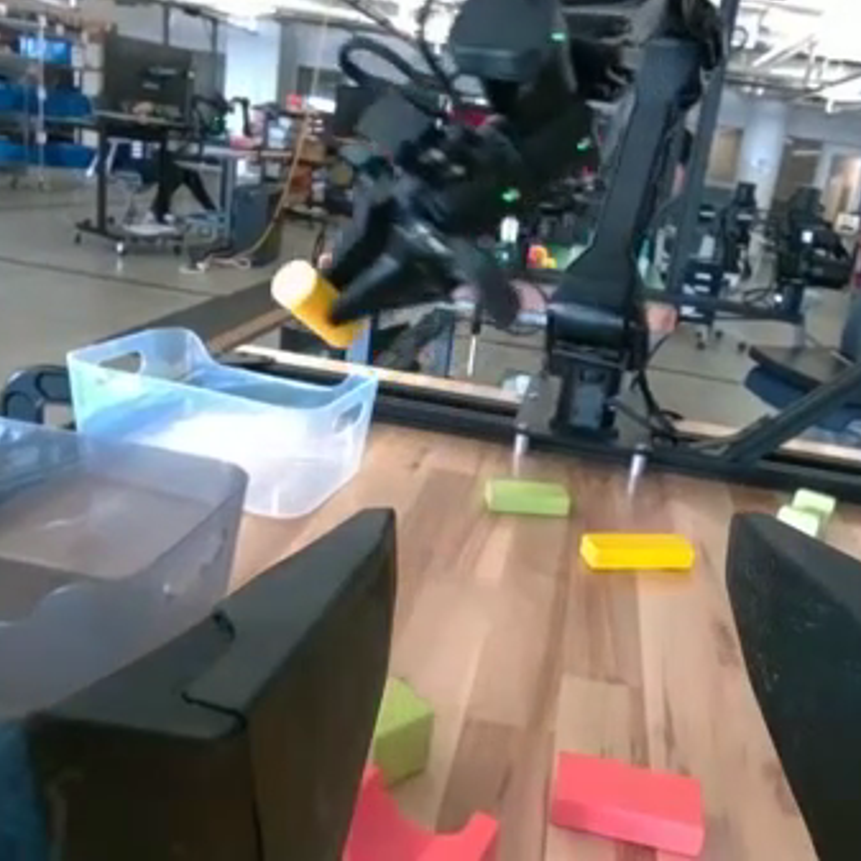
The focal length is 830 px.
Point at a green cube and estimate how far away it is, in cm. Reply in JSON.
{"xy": [402, 737], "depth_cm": 33.8}
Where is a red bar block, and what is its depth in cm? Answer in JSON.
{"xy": [634, 806], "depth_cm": 33.1}
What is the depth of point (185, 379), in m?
0.689
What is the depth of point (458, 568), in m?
0.531
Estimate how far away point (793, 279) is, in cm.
183.8
